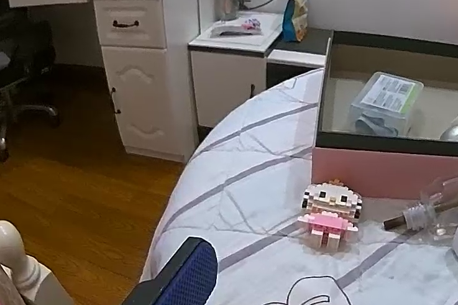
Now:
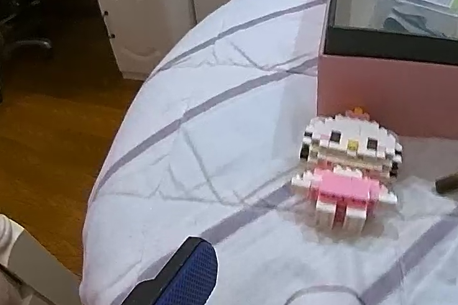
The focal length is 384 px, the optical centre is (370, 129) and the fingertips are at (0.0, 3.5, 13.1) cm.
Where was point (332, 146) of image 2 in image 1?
[320, 200]
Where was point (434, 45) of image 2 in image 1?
[386, 141]
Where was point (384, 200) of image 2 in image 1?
[351, 230]
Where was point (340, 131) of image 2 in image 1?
[325, 191]
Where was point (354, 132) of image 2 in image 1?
[333, 192]
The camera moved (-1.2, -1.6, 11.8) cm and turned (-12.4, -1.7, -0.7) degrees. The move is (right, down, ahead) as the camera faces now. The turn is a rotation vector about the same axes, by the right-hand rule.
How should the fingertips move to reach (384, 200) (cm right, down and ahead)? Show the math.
Match in image 1: (351, 230)
Lens distortion: small
Corrected for the turn = (351, 230) rotated by (12.4, 1.7, 0.7) degrees = (362, 144)
Parallax in y = 144 - 200 = -56 px
Pixels from centre = 144 - 129 = 15 px
Depth = (focal length · move down - pixels from centre · move ahead) / parallax = (384 · (-1.6) - 15 · 11.8) / (-56) = (-614.4 - 177) / (-56) = -791.4 / (-56) = 14.1 cm
Right of the camera = (x - centre x) · depth / focal length = (384 - 370) · 14.1 / 384 = 0.5 cm
Down from the camera = (y - centre y) · depth / focal length = (200 - 129) · 14.1 / 384 = 2.6 cm
From the fingertips = (right, down, depth) - fingertips = (0.5, 2.6, 14.1) - (0.0, 3.5, 13.1) = (0.5, -0.9, 1.0) cm
Between the fingers? maybe
